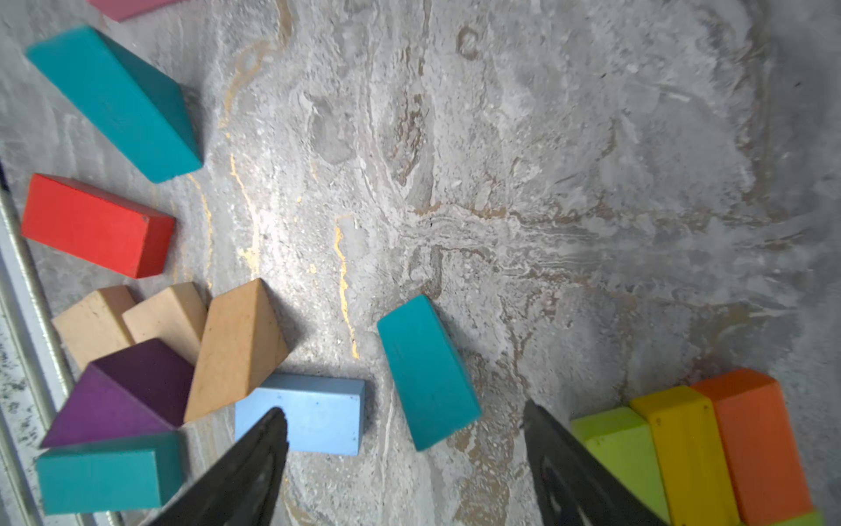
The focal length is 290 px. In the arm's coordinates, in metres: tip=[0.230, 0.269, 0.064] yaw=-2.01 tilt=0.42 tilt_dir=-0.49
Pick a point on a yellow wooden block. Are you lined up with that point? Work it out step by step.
Yellow wooden block: at (679, 411)
Where the gripper would land: (408, 383)
Offset right in the image ≈ 0.124 m
Offset up in the image ≈ -0.016 m
Image right, in the arm's axes = (cos(yaw), sin(yaw)) = (cos(-2.01), sin(-2.01)) = (-0.425, -0.905)
Image up, in the arm's axes = (-sin(yaw), cos(yaw)) = (0.905, -0.425)
Move = offset right * image right + offset up * image up = 0.124 * (-0.425, -0.905) + (-0.016) * (0.905, -0.425) = (-0.067, -0.105) m
Target = tip + move = (0.230, 0.269) + (-0.067, -0.105) = (0.163, 0.164) m
Distance to move = sqrt((-0.067)^2 + (-0.105)^2) = 0.125 m
Lined up (within 0.02 m)? 0.125 >= 0.02, so no
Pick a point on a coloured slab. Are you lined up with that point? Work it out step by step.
Coloured slab: at (322, 404)
Where the gripper would land: (408, 383)
Offset right in the image ≈ -0.039 m
Offset up in the image ≈ -0.015 m
Image right, in the arm's axes = (cos(yaw), sin(yaw)) = (cos(-2.01), sin(-2.01)) = (-0.425, -0.905)
Image up, in the arm's axes = (-sin(yaw), cos(yaw)) = (0.905, -0.425)
Move = offset right * image right + offset up * image up = -0.039 * (-0.425, -0.905) + (-0.015) * (0.905, -0.425) = (0.003, 0.042) m
Target = tip + move = (0.230, 0.269) + (0.003, 0.042) = (0.233, 0.311) m
Distance to move = sqrt(0.003^2 + 0.042^2) = 0.042 m
Lined up (within 0.02 m)? 0.042 >= 0.02, so no
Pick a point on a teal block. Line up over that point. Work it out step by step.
Teal block: at (129, 99)
Where the gripper would land: (408, 383)
Offset right in the image ≈ -0.118 m
Offset up in the image ≈ 0.110 m
Image right, in the arm's axes = (cos(yaw), sin(yaw)) = (cos(-2.01), sin(-2.01)) = (-0.425, -0.905)
Image up, in the arm's axes = (-sin(yaw), cos(yaw)) = (0.905, -0.425)
Move = offset right * image right + offset up * image up = -0.118 * (-0.425, -0.905) + 0.110 * (0.905, -0.425) = (0.150, 0.060) m
Target = tip + move = (0.230, 0.269) + (0.150, 0.060) = (0.380, 0.329) m
Distance to move = sqrt(0.150^2 + 0.060^2) = 0.162 m
Lined up to begin with (within 0.02 m)? 0.162 >= 0.02, so no
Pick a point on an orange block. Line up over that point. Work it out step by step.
Orange block: at (746, 395)
Where the gripper would land: (408, 383)
Offset right in the image ≈ 0.152 m
Offset up in the image ≈ -0.007 m
Image right, in the arm's axes = (cos(yaw), sin(yaw)) = (cos(-2.01), sin(-2.01)) = (-0.425, -0.905)
Image up, in the arm's axes = (-sin(yaw), cos(yaw)) = (0.905, -0.425)
Move = offset right * image right + offset up * image up = 0.152 * (-0.425, -0.905) + (-0.007) * (0.905, -0.425) = (-0.071, -0.135) m
Target = tip + move = (0.230, 0.269) + (-0.071, -0.135) = (0.159, 0.134) m
Distance to move = sqrt((-0.071)^2 + (-0.135)^2) = 0.153 m
Lined up to begin with (within 0.02 m)? 0.153 >= 0.02, so no
